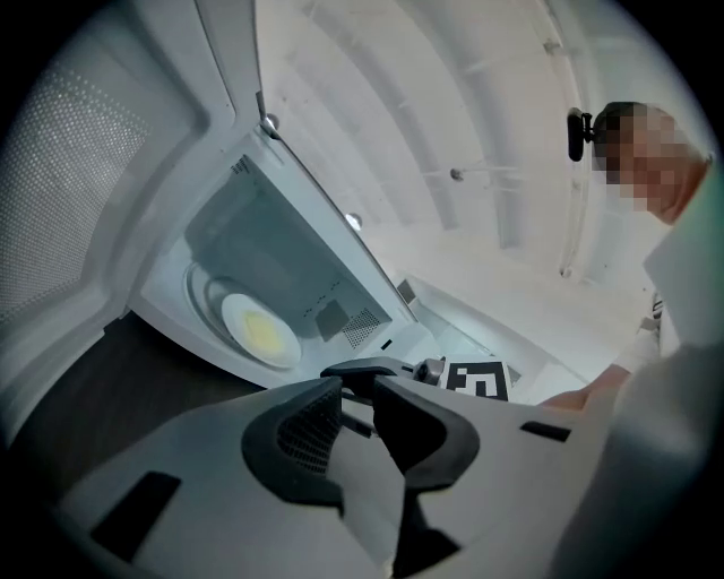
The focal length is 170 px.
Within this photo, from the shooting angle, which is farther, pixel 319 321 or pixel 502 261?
pixel 502 261

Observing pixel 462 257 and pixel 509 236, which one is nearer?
pixel 509 236

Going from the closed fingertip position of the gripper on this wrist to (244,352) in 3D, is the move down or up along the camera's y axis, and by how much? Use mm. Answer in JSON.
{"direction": "down", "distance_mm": 27}

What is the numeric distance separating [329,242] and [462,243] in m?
4.071

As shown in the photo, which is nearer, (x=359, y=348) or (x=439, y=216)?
(x=359, y=348)

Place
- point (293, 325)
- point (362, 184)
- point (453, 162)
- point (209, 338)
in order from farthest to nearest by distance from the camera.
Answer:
point (362, 184)
point (453, 162)
point (293, 325)
point (209, 338)

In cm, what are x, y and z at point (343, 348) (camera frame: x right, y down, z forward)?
(-3.2, 10.2, 30.1)

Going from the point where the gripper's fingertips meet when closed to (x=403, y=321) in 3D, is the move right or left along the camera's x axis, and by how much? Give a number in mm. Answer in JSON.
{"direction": "right", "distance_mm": 64}

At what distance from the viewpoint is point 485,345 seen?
11.812 ft

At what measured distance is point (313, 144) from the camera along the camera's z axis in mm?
4308

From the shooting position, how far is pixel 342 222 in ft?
0.570

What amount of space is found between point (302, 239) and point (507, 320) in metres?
3.109

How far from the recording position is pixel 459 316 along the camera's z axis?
3858 mm

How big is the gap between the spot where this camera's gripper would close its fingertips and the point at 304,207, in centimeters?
15.7

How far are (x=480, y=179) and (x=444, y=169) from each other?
2.378 feet

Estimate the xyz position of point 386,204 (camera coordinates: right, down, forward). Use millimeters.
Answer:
(729, -2580, 4611)

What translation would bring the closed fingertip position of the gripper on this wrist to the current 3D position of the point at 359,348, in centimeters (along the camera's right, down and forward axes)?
(-1.1, 4.1, 17.1)

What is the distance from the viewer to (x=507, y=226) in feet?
7.760

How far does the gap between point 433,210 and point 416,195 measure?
54.1 centimetres

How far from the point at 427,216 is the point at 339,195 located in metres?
3.619

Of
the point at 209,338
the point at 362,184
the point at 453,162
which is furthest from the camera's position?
the point at 362,184

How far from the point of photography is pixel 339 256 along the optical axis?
0.190 metres

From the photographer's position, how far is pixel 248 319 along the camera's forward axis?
244 mm

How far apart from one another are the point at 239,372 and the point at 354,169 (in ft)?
17.936

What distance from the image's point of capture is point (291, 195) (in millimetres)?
143

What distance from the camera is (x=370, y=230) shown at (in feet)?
20.423

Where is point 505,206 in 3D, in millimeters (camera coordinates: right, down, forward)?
(2345, -1416, 2134)
